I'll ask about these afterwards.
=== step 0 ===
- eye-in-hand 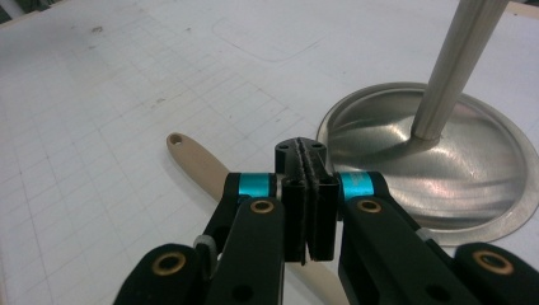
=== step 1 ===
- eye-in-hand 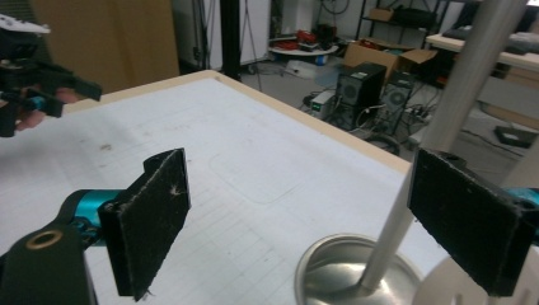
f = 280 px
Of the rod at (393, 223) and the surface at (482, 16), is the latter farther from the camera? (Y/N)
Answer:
N.
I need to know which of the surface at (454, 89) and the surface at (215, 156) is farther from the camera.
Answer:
The surface at (215, 156).
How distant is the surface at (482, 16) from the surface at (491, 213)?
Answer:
12.5 cm.
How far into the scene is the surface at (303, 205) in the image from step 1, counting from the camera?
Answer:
39.2 cm.
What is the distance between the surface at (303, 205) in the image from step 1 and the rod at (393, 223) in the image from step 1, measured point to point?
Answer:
17.8 cm.
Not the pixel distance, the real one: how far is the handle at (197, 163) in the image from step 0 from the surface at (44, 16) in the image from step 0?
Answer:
49.9 cm.
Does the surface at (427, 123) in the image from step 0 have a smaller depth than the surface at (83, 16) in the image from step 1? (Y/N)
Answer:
Y.
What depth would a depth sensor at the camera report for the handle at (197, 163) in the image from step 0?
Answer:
20.9 cm.
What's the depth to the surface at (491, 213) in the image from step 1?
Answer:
6.1 cm.
